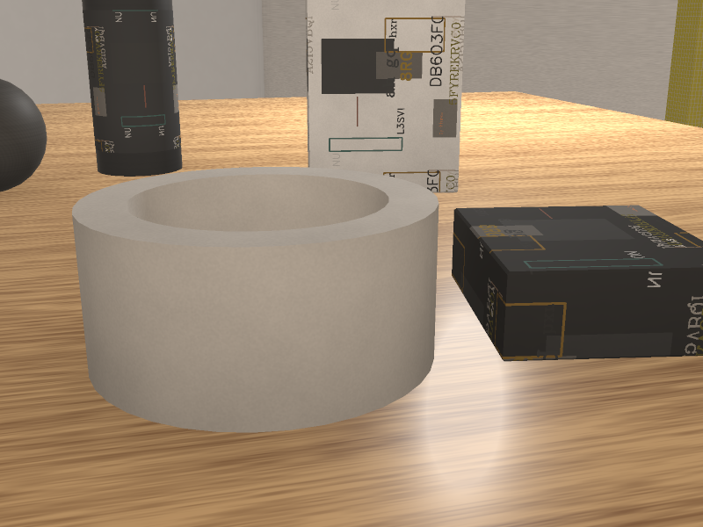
How far is pixel (142, 447) from me, looking through this camera (cm)? Digits only. Answer: 19.6
At what distance from the camera does the box at (580, 281) appear (cm)? Digits only. Answer: 23.8
Work out how much farther pixel (498, 105) lies from the camera than pixel (575, 375) does. (in cm) Digits only. Answer: 69.3
Less than 100 centimeters between the lens and pixel (426, 94)? Answer: Yep
Tell me which of pixel (240, 435) and pixel (486, 220) sits nearer to the lens. Answer: pixel (240, 435)
Quick one: depth of pixel (482, 127) (cm)? Digits only. Answer: 74.9
